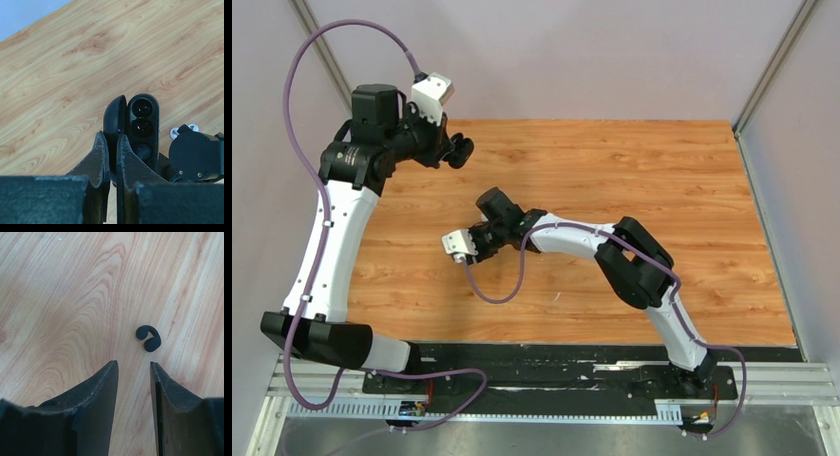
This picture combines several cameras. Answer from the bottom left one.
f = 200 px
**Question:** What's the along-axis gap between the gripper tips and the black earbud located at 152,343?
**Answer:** 4.6 centimeters

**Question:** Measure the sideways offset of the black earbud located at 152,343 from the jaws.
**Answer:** 1.6 centimeters to the right

